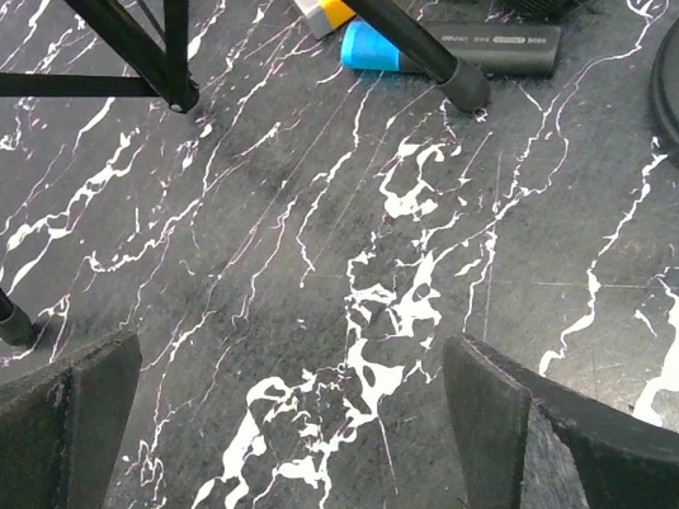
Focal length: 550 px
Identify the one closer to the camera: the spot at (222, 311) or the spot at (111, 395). Of the spot at (222, 311) and the spot at (111, 395), the lower depth value goes to the spot at (111, 395).
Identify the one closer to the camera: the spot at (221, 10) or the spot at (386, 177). Of the spot at (221, 10) and the spot at (386, 177), the lower depth value goes to the spot at (386, 177).
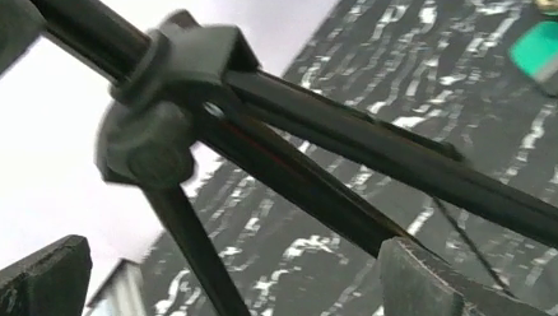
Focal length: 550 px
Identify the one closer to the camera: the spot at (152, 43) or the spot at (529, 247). Of the spot at (152, 43) and the spot at (529, 247), the lower depth value goes to the spot at (152, 43).
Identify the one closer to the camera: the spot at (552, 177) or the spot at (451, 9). Of the spot at (552, 177) and the spot at (451, 9), the lower depth value goes to the spot at (552, 177).
